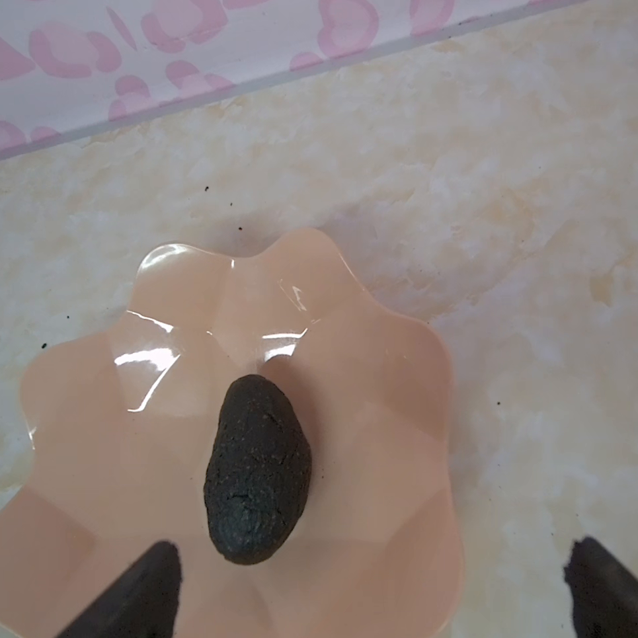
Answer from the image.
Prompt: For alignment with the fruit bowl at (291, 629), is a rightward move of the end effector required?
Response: No

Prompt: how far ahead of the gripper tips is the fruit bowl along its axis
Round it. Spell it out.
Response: Seven centimetres

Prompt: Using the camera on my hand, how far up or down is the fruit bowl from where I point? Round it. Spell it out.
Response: Fourteen centimetres down

